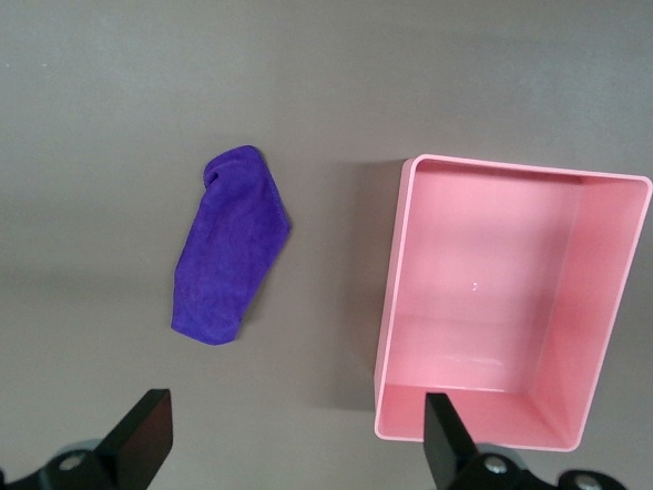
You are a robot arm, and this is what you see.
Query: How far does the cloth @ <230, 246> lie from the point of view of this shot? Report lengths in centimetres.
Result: 51.2
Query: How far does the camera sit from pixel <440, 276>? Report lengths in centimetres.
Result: 53.8
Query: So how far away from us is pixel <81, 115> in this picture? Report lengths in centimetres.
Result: 49.3
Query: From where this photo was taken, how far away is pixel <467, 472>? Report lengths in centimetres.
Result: 10.2
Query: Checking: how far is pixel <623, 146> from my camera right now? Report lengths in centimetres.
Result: 50.0
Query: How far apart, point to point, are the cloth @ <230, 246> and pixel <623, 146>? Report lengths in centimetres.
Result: 48.2
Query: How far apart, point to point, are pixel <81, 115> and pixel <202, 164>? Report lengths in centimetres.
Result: 14.7
